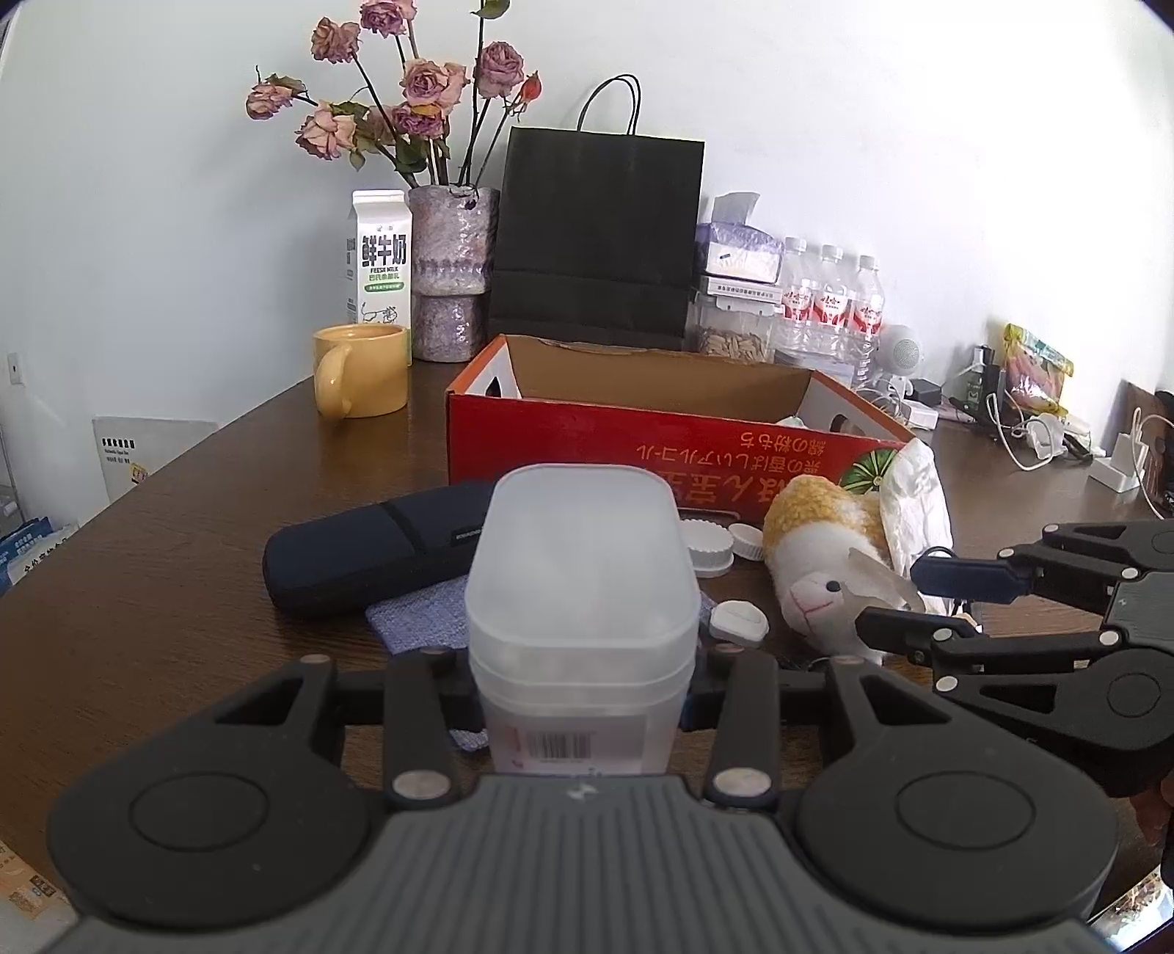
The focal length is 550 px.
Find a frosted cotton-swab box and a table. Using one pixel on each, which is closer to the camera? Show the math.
Frosted cotton-swab box: at (580, 588), depth ≈ 9.6 cm
Table: at (184, 573), depth ≈ 24.3 cm
Compare the depths: 9.6 < 24.3
Closer: frosted cotton-swab box
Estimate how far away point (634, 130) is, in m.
0.638
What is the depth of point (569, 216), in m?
0.631
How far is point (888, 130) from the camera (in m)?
0.626
